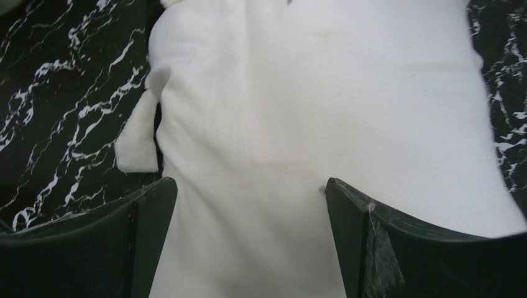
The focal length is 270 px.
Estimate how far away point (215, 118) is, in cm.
17.5
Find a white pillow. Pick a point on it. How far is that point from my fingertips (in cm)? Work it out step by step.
Where the fingertips would meet: at (249, 183), depth: about 14.9 cm
White pillow: at (313, 90), depth: about 17.3 cm
Forward = object depth - fingertip depth = 17.3 - 14.9 = 2.4 cm
Right of the fingertips: about 4.0 cm
Down from the fingertips: about -5.7 cm
Distance = sqrt(forward^2 + right^2 + down^2) = sqrt(2.4^2 + 4.0^2 + (-5.7)^2) = 7.4 cm
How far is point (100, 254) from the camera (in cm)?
7.9
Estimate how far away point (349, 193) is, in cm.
11.5
